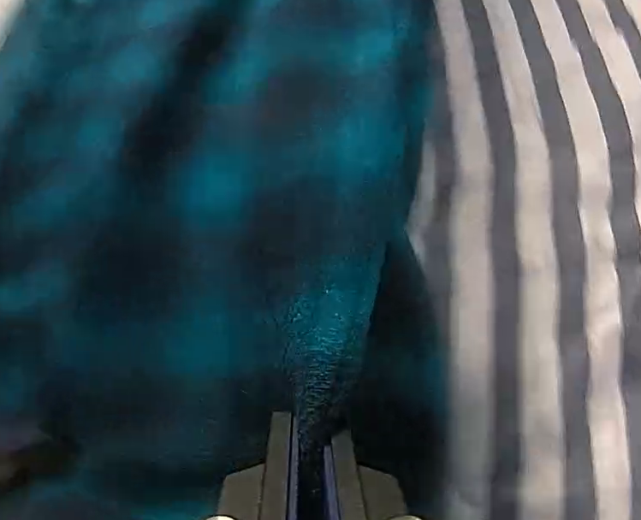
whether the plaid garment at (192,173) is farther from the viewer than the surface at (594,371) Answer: yep
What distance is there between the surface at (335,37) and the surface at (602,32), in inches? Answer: roughly 4.2 inches
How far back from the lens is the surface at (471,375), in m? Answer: roughly 0.145 meters
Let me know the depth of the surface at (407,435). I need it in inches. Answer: roughly 5.4 inches
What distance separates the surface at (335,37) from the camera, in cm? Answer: roughly 19.4 centimeters
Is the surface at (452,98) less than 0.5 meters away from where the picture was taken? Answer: yep
